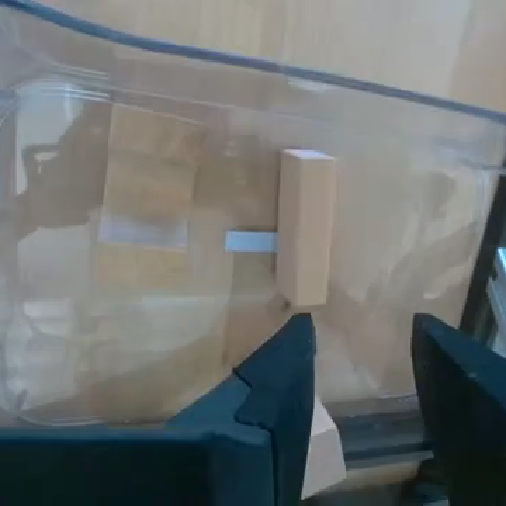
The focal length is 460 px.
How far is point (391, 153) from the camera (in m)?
0.223
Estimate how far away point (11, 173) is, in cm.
16.4
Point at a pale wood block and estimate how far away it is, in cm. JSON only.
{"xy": [305, 166], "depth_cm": 19.2}
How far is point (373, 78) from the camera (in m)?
0.208
